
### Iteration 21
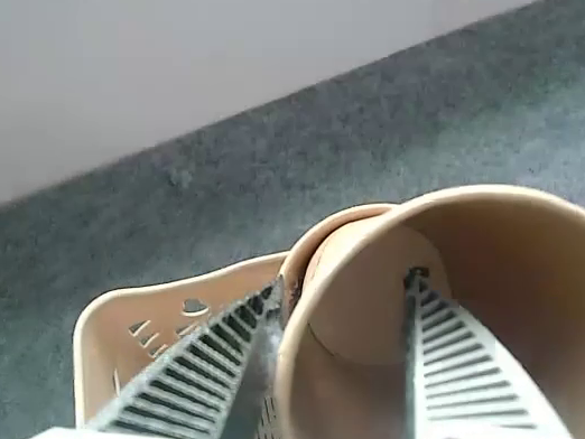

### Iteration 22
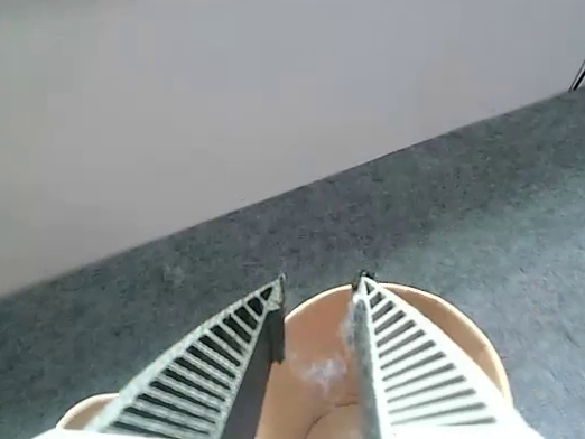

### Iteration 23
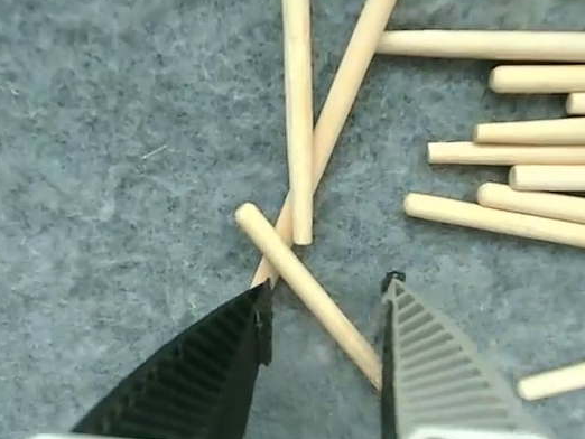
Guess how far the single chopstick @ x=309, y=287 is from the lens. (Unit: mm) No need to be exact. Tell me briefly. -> It's roughly 126 mm from the lens.
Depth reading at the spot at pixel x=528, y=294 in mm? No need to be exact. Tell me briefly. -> The spot at pixel x=528, y=294 sits about 124 mm away.
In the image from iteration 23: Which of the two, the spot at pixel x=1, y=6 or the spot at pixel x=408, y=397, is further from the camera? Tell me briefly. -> Looks like the spot at pixel x=1, y=6.
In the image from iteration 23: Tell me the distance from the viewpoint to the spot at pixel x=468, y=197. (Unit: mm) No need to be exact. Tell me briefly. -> Roughly 119 mm.
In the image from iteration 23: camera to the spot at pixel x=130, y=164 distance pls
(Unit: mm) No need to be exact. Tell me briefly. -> That's 125 mm.
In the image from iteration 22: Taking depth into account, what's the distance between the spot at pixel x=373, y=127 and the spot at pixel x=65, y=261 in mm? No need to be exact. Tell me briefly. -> approx 292 mm
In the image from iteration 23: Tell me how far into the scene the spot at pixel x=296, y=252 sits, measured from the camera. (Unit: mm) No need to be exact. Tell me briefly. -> That's 128 mm.
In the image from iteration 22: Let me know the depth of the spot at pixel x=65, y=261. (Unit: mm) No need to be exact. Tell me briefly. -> Approximately 412 mm.
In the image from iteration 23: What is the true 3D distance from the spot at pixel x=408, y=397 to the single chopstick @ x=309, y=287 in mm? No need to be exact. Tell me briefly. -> They're about 44 mm apart.
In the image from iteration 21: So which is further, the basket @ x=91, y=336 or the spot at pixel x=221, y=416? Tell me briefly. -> The basket @ x=91, y=336, by depth.
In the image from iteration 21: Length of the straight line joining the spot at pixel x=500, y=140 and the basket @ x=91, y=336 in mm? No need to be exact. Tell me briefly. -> ~365 mm
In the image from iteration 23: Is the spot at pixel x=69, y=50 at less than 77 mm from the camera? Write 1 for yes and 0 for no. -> 0
